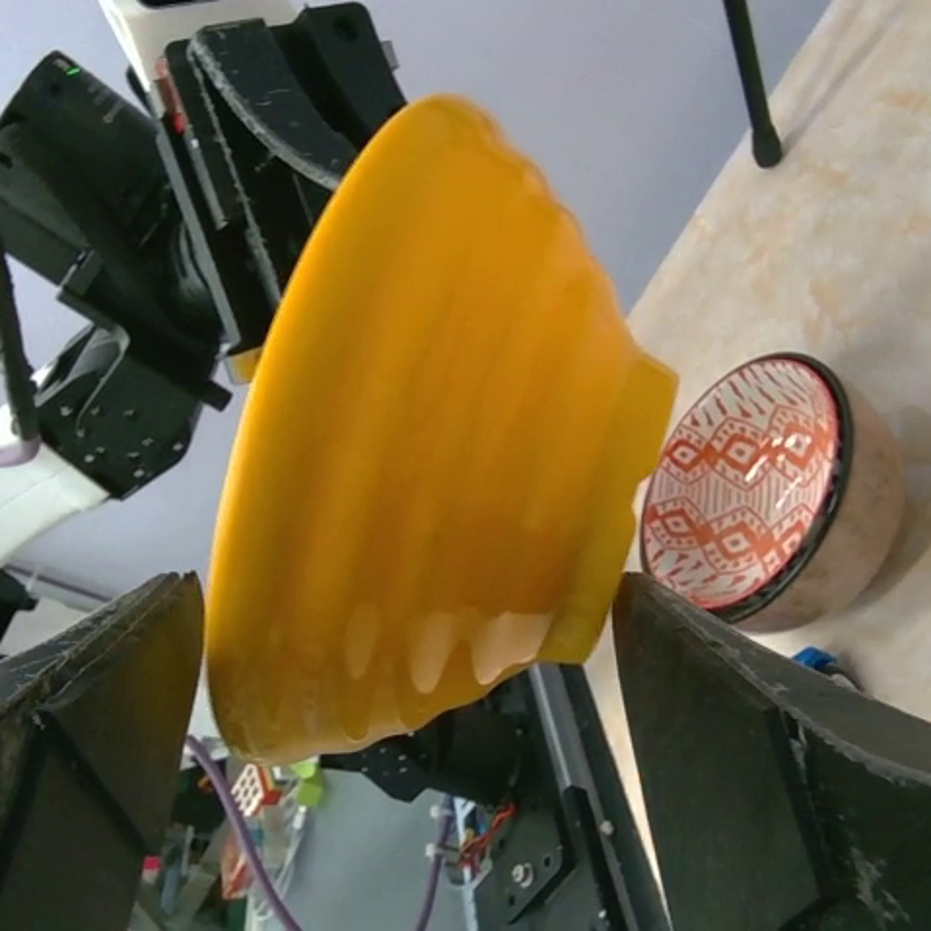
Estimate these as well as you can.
How long is the bowl seen at (461, 407) please? [m]
0.096 m

From where this photo was taken, how far away is the bowl seen at (461, 407)? [m]
0.121 m

